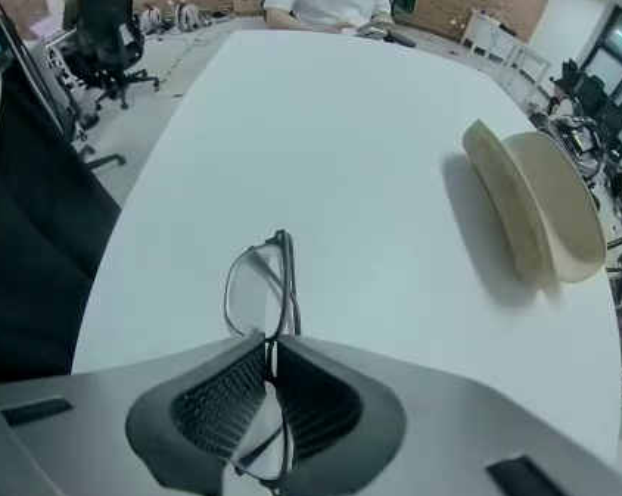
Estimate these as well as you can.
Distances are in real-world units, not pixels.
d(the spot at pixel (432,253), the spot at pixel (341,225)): 74 mm.
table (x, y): (354,140)
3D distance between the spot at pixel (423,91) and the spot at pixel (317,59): 169 mm.
